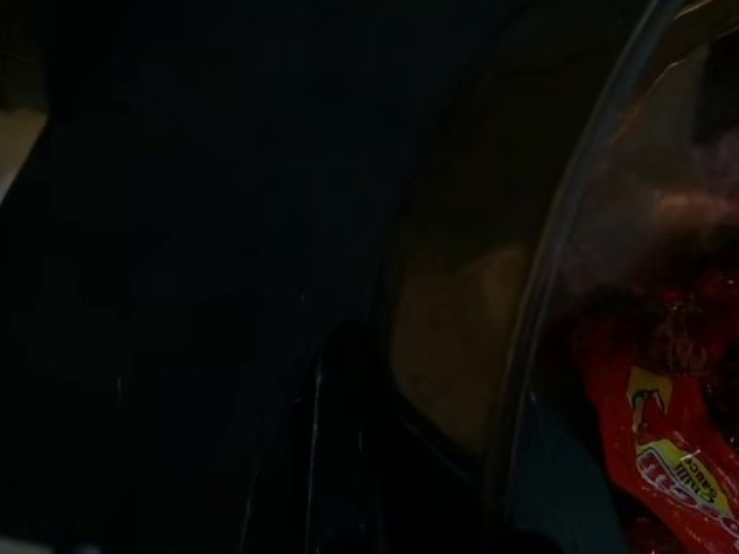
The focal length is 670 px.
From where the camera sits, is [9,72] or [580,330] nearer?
[580,330]

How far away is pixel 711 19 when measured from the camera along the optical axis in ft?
0.40

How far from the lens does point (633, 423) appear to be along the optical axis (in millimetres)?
140

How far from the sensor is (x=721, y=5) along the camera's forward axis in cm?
11.9

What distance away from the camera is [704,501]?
14.1cm

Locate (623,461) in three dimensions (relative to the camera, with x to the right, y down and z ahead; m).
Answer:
(0.050, 0.037, 0.137)

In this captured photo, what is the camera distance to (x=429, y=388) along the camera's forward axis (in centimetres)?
7.1

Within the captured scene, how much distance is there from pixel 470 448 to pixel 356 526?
1.4cm

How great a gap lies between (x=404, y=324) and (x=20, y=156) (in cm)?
76.6

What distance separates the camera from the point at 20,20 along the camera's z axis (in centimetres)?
58.4

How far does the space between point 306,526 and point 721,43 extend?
0.12 m

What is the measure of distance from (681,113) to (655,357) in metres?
0.05

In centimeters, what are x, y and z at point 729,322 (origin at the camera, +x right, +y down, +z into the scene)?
(8.1, 1.0, 15.5)

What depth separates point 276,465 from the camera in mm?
75

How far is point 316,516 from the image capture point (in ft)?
0.22

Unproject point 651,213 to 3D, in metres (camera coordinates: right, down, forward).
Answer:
(0.063, -0.014, 0.151)

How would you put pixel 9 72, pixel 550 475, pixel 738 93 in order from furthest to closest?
pixel 9 72 > pixel 738 93 > pixel 550 475

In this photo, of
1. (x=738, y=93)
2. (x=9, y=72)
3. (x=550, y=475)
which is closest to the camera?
(x=550, y=475)

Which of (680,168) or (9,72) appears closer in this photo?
(680,168)

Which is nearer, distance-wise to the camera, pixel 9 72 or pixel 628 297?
pixel 628 297

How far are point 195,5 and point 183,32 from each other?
48mm

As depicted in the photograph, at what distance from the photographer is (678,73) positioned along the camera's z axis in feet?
0.44
